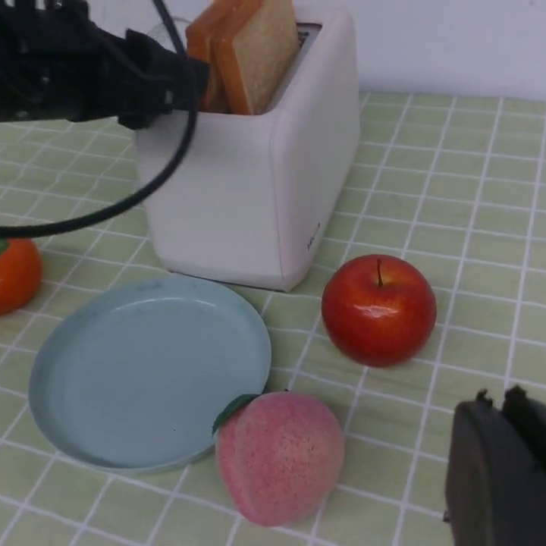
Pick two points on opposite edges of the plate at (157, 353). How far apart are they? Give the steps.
Physical size ~ 18.3 cm
Edge pixels: (72, 459), (223, 286)
Size in the image = sqrt((223 - 72)**2 + (459 - 286)**2) = 230 px
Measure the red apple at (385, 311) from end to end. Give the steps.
Physical size ~ 7.8 cm
Edge pixels: (321, 311), (436, 311)
Size in the image = 436 - 321 = 115 px
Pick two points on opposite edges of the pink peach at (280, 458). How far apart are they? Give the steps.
Physical size ~ 7.7 cm
Edge pixels: (218, 468), (344, 448)
Size in the image = sqrt((344 - 218)**2 + (468 - 448)**2) = 128 px
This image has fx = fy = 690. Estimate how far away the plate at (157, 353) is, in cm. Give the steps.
Depth = focal length * physical size / size in the image = 690 * 18.3 / 230 = 54.9 cm
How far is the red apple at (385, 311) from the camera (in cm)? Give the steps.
Depth = focal length * physical size / size in the image = 690 * 7.8 / 115 = 46.8 cm
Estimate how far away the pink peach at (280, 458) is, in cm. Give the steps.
Depth = focal length * physical size / size in the image = 690 * 7.7 / 128 = 41.5 cm
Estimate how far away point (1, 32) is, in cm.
35.3
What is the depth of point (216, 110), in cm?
50.0
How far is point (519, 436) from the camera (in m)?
0.095
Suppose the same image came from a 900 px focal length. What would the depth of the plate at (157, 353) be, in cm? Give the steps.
Depth = focal length * physical size / size in the image = 900 * 18.3 / 230 = 71.6 cm
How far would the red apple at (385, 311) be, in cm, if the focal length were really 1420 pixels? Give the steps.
Depth = focal length * physical size / size in the image = 1420 * 7.8 / 115 = 96.3 cm
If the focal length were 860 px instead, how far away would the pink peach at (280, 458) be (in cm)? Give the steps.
Depth = focal length * physical size / size in the image = 860 * 7.7 / 128 = 51.7 cm
